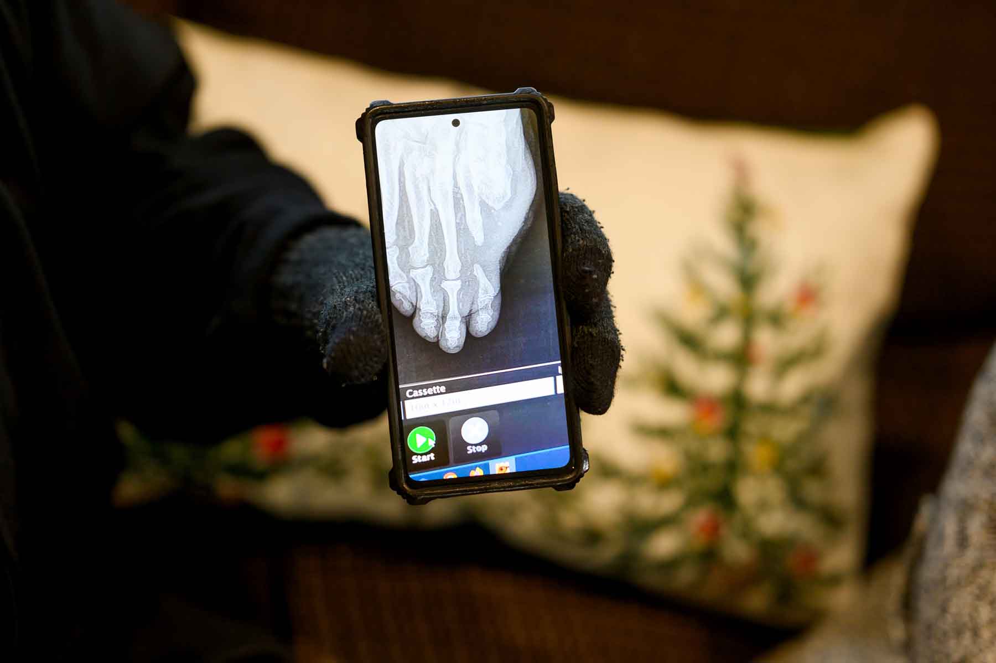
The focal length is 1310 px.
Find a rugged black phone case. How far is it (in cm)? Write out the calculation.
Position in the image: (383, 296)
Edges: (455, 99), (491, 491)
Span in pixels = sqrt((491 - 455)^2 + (491 - 99)^2) = 394 px
Real span ≈ 16.4 cm
Depth = focal length * real span / span in pixels = 1310 * 16.4 / 394 = 54.5 cm
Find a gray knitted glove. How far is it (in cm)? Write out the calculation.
Position in the image: (359, 331)
Edges: (270, 298), (611, 310)
Span in pixels = sqrt((611 - 270)^2 + (310 - 298)^2) = 341 px
Real span ≈ 14.4 cm
Depth = focal length * real span / span in pixels = 1310 * 14.4 / 341 = 55.3 cm
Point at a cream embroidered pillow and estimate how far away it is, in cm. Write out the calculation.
Position in the image: (689, 312)
Edges: (199, 122), (869, 408)
Span in pixels = sqrt((869 - 199)^2 + (408 - 122)^2) = 728 px
Real span ≈ 46.2 cm
Depth = focal length * real span / span in pixels = 1310 * 46.2 / 728 = 83.1 cm
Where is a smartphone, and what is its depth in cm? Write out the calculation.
Position in the image: (470, 294)
Edges: (452, 99), (491, 491)
Span in pixels = sqrt((491 - 452)^2 + (491 - 99)^2) = 394 px
Real span ≈ 16.5 cm
Depth = focal length * real span / span in pixels = 1310 * 16.5 / 394 = 54.9 cm
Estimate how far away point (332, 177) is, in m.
0.83
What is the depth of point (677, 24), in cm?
90.2
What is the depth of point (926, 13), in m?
0.88
